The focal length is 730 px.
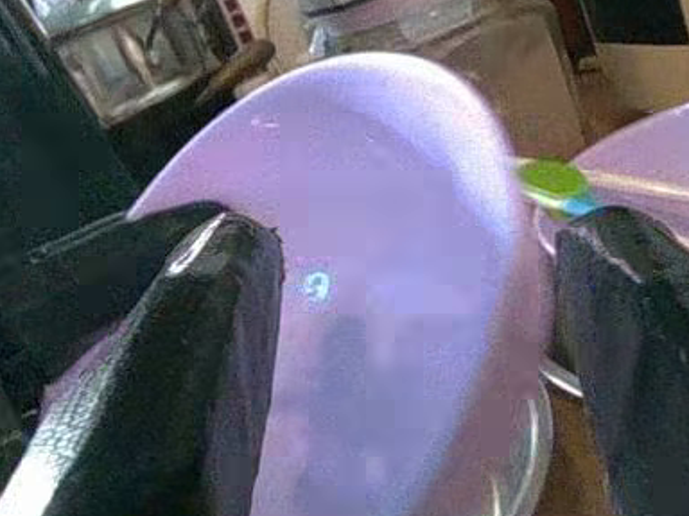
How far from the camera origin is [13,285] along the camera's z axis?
20.1cm

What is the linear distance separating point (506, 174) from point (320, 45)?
301 millimetres

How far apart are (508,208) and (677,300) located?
0.078 meters

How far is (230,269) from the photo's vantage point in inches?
3.20

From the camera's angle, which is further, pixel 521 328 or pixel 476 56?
pixel 476 56

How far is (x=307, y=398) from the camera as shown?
22.8 cm

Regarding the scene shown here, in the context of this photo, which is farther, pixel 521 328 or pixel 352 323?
pixel 352 323

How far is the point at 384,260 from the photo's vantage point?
0.224m

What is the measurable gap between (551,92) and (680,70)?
0.066 meters

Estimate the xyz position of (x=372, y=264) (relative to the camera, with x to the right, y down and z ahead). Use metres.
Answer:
(0.009, 0.002, 0.228)

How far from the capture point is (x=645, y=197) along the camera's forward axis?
0.832 ft

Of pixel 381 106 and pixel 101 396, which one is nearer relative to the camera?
pixel 101 396

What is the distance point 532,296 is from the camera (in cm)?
13.6

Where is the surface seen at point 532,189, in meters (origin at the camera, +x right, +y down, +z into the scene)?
(0.067, -0.025, 0.256)

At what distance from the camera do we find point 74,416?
65 mm

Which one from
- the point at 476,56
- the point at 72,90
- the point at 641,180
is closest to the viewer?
the point at 641,180

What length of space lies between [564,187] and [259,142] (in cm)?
10.9

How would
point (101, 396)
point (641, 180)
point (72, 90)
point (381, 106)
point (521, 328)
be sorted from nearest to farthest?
1. point (101, 396)
2. point (521, 328)
3. point (381, 106)
4. point (641, 180)
5. point (72, 90)

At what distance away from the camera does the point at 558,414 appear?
24.9cm

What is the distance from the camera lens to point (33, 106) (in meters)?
0.399

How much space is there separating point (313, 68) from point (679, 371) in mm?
165

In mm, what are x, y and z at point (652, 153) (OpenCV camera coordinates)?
(121, -41, 278)

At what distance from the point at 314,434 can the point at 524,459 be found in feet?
0.202
